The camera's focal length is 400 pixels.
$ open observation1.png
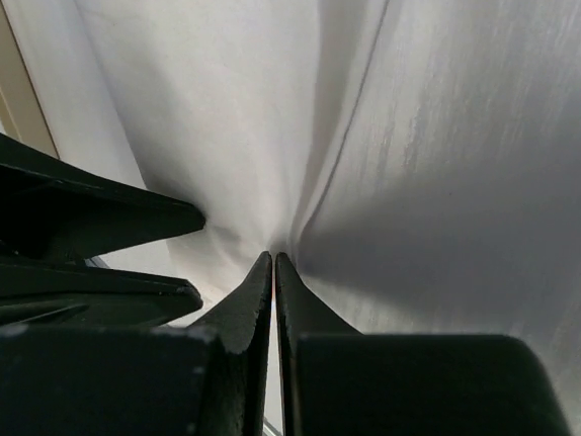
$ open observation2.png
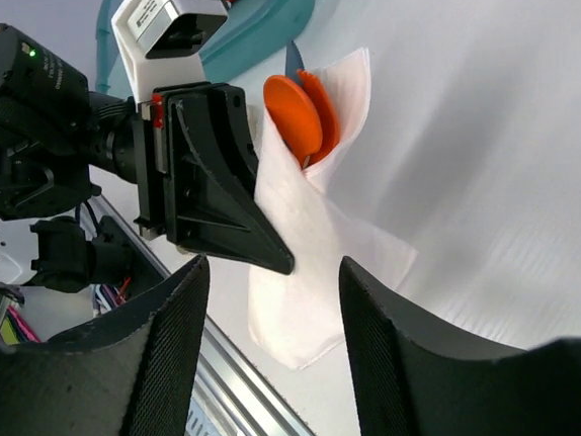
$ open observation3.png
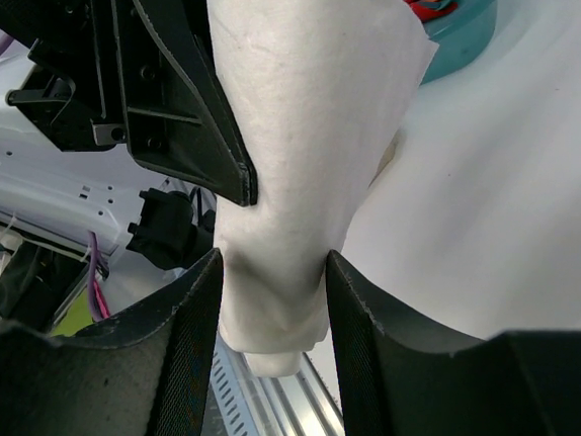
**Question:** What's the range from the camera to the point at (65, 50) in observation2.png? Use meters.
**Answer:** ~0.673 m

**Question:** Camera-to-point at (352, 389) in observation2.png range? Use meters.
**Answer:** ~0.110 m

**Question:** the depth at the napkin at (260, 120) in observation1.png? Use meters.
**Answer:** ~0.124 m

